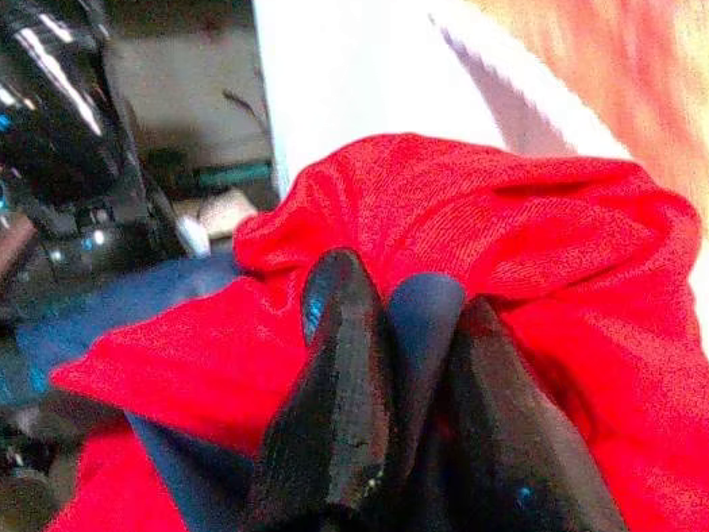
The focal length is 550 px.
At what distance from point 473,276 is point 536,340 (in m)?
0.02

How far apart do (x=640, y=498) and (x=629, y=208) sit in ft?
0.17

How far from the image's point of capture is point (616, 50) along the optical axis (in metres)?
0.19

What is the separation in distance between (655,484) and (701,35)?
15.9 cm

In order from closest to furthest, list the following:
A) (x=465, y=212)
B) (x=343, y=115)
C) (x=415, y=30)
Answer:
(x=465, y=212), (x=415, y=30), (x=343, y=115)

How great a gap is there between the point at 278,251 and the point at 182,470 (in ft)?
0.15

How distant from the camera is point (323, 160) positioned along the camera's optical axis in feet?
0.37

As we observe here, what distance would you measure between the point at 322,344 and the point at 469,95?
0.775ft

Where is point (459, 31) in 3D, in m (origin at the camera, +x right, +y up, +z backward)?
(0.047, 0.105, -0.240)

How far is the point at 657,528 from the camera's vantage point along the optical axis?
0.248 feet

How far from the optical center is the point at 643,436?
0.272 feet

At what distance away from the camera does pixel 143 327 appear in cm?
10.7

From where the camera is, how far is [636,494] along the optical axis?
0.08 m

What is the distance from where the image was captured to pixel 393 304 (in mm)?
87

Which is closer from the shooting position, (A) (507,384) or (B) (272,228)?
(A) (507,384)

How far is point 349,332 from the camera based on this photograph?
0.231 ft

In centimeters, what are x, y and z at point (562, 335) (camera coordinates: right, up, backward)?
(3.6, -1.2, -9.3)

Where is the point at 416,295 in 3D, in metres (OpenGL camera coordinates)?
(0.010, -0.004, -0.085)

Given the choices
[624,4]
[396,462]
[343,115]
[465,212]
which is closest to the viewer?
[396,462]

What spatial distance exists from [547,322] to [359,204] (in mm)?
41

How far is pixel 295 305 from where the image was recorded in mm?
107

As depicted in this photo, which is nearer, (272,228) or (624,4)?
(272,228)

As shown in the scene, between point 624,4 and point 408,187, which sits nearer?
point 408,187
